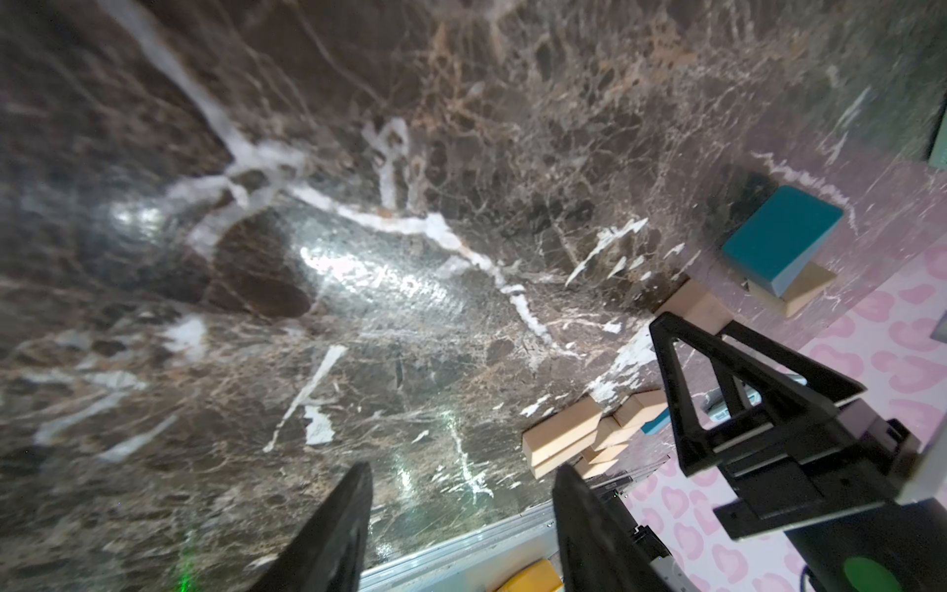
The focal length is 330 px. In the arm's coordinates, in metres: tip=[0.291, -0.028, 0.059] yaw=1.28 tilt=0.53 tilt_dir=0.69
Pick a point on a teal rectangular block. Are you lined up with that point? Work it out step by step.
Teal rectangular block: at (784, 233)
Where the gripper would land: (407, 354)
Gap right in the picture ≈ 0.197 m
Gap up in the picture ≈ 0.007 m
Picture right, in the arm's axes = (cos(yaw), sin(yaw)) = (cos(1.28), sin(1.28)) = (0.287, 0.958)
Picture up, in the arm's axes = (-sin(yaw), cos(yaw)) = (-0.958, 0.287)
Move = gap right · picture right + gap up · picture up = 0.197 · (0.287, 0.958) + 0.007 · (-0.958, 0.287) = (0.050, 0.191) m
Goal = tip + move = (0.291, -0.028) + (0.050, 0.191) = (0.341, 0.163) m
Length of the move = √(0.050² + 0.191²) = 0.197 m
Lined up (within 0.02 m)? 0.197 ≥ 0.02, so no
